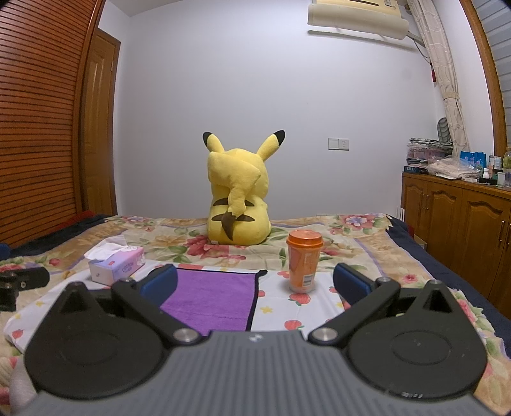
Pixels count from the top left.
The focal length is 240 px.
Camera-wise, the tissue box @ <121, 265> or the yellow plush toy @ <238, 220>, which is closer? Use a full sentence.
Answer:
Between the tissue box @ <121, 265> and the yellow plush toy @ <238, 220>, the lens is nearest to the tissue box.
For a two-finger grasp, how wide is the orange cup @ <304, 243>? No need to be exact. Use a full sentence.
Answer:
The estimated width of the orange cup @ <304, 243> is 7cm.
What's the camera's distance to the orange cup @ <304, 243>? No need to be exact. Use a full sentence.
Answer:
Seen from the camera, the orange cup @ <304, 243> lies at a depth of 49cm.
